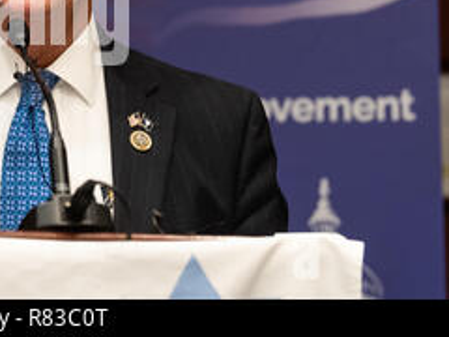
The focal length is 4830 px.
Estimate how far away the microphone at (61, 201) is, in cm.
431.8
